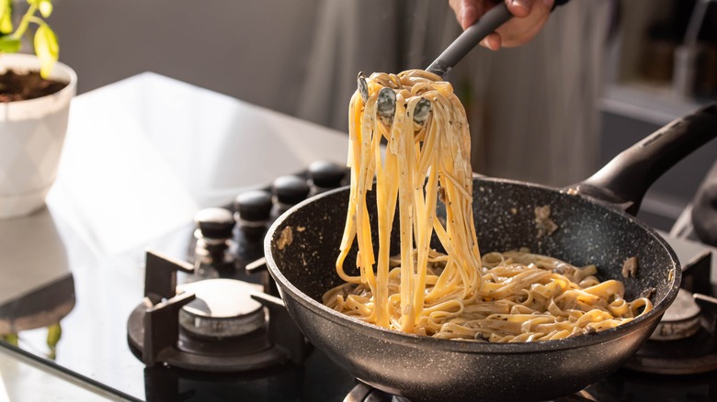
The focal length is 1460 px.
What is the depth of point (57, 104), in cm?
134.5
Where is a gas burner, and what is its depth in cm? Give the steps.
Location: (210, 323)
Endpoints: (134, 308), (307, 345)
Size in pixels = √((307 − 134)² + (345 − 308)²) = 177 px
Actual size ≈ 14.0 cm
Depth = focal length × actual size / size in pixels = 1460 × 14.0 / 177 = 115.5 cm
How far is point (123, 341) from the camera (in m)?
1.164
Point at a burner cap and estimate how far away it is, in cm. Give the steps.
Location: (221, 308)
Endpoints: (182, 307), (263, 308)
Size in pixels = √((263 − 182)² + (308 − 307)²) = 81 px
Actual size ≈ 6.5 cm
Depth = focal length × actual size / size in pixels = 1460 × 6.5 / 81 = 117.2 cm
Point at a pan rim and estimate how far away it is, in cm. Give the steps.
Location: (473, 344)
Endpoints: (282, 289), (672, 300)
Size in pixels = √((672 − 282)² + (300 − 289)²) = 390 px
Actual size ≈ 25.5 cm
Depth = focal length × actual size / size in pixels = 1460 × 25.5 / 390 = 95.5 cm
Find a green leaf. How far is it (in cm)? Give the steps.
Location: (46, 49)
Endpoints: (44, 24), (48, 76)
Size in pixels = √((48 − 44)² + (76 − 24)²) = 52 px
Actual size ≈ 4.8 cm
Depth = focal length × actual size / size in pixels = 1460 × 4.8 / 52 = 134.8 cm
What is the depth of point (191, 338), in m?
1.161
